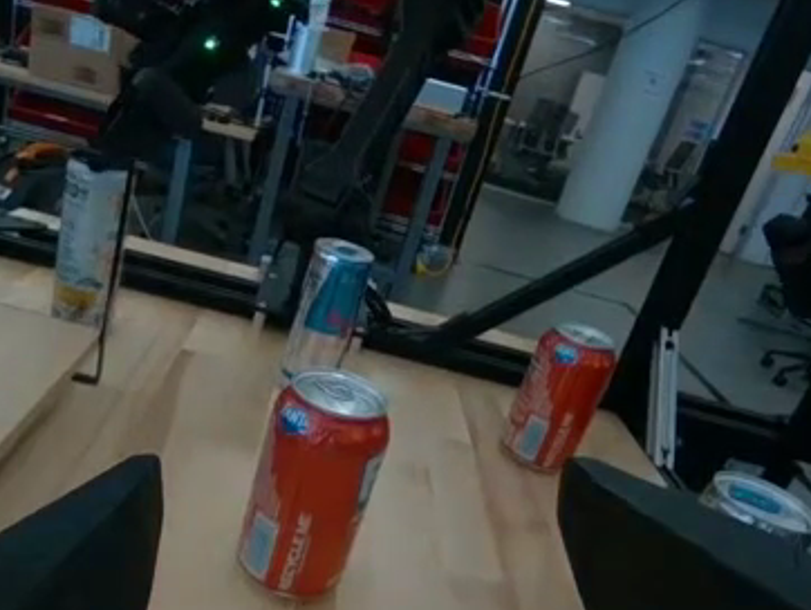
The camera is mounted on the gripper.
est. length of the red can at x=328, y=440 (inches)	5.1
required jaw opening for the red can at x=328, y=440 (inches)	2.4
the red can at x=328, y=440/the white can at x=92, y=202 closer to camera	red can
